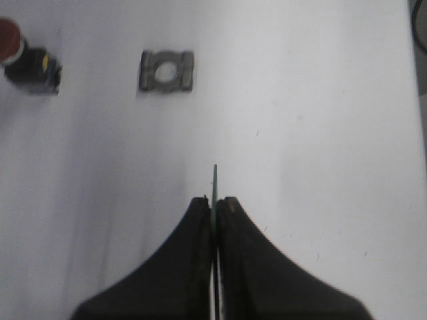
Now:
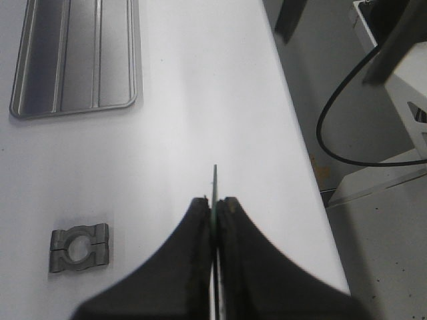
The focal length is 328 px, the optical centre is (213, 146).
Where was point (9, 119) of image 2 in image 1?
out of view
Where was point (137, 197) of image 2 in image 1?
[223, 35]
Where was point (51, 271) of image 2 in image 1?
[140, 88]
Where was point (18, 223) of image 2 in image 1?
[109, 43]
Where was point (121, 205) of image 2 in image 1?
[207, 41]
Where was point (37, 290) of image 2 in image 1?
[126, 103]
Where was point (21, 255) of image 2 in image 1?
[112, 72]
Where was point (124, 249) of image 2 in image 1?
[207, 81]
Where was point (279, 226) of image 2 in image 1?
[368, 81]
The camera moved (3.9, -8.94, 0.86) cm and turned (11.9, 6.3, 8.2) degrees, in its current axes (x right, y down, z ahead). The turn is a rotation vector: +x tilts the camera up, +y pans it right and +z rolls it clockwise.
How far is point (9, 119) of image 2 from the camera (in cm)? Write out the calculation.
Same point in image 1: out of view, so can't triangulate
Depth by eye ≈ 37.0 cm
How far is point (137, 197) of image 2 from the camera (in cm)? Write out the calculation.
Same point in image 1: (223, 35)
Lens distortion: small
Without the rotation = (223, 35) rotated by (-11.9, -6.3, -8.2) degrees = (177, 109)
Disparity in y = 109 - 197 = -88 px
Pixels from centre = 109 - 146 = -37 px
Depth = (focal length · move down - pixels from centre · move ahead) / disparity = (328 · (-8.94) - (-37) · 0.86) / (-88) = (-2932.32 - (-31.82)) / (-88) = -2900.5 / (-88) = 33.0 cm
